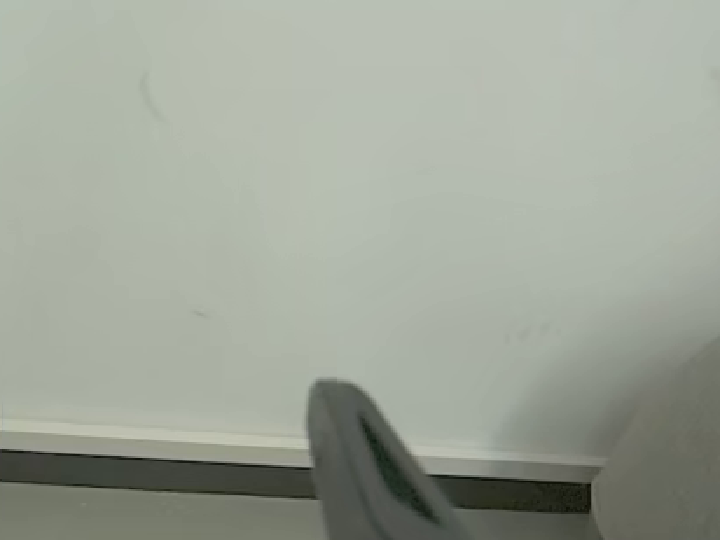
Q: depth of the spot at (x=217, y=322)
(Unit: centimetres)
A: 70.7
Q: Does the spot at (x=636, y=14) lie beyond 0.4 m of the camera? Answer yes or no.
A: yes
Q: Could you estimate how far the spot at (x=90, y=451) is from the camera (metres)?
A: 0.719
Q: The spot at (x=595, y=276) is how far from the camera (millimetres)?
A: 801
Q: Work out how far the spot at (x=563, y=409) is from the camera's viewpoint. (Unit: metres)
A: 0.878
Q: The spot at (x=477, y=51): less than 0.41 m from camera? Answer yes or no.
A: no
